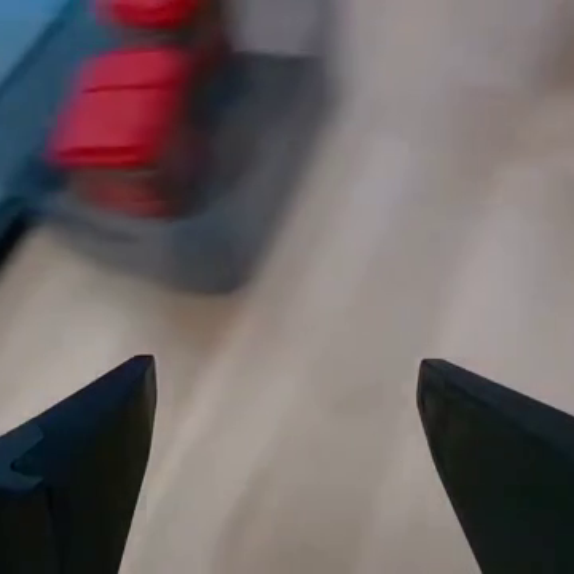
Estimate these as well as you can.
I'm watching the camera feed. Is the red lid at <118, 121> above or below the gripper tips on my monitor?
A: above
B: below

A: above

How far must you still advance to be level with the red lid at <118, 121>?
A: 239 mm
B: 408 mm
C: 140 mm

C: 140 mm

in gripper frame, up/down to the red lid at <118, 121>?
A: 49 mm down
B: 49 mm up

B: 49 mm up

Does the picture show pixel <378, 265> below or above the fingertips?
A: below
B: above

B: above

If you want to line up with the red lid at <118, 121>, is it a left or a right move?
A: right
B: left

B: left

